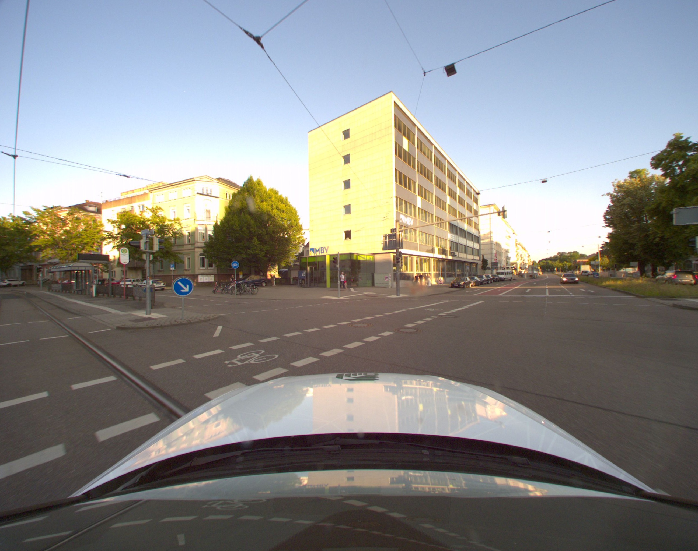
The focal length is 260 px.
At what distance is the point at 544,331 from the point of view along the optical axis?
21.8ft

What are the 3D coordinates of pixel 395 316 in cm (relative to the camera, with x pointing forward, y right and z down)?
(975, 156, 156)

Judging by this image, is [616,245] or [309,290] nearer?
[309,290]

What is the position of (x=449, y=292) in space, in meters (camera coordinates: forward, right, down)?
(25.94, 9.46, 1.82)

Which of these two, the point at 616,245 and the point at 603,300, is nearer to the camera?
the point at 603,300

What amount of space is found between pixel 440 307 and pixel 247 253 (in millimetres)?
28196

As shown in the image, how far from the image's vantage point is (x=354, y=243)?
111ft

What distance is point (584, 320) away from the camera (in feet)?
27.0

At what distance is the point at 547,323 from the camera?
7821 mm

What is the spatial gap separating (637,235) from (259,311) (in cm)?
6329

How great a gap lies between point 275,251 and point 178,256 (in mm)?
15299

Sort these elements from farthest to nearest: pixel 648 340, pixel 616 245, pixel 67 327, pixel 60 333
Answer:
1. pixel 616 245
2. pixel 67 327
3. pixel 60 333
4. pixel 648 340

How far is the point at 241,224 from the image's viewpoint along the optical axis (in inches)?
1273

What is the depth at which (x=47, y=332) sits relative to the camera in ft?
26.1

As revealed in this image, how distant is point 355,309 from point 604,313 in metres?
9.45

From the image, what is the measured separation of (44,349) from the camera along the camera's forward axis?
595cm

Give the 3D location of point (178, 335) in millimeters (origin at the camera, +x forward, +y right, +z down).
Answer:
(6935, -4660, 1608)

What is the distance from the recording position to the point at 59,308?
14835mm

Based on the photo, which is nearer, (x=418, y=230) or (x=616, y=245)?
(x=418, y=230)

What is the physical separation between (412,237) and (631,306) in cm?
2464

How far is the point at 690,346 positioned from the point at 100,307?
21.8 m

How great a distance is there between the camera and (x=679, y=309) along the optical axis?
10.3 metres

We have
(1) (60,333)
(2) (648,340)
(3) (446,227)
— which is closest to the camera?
(2) (648,340)
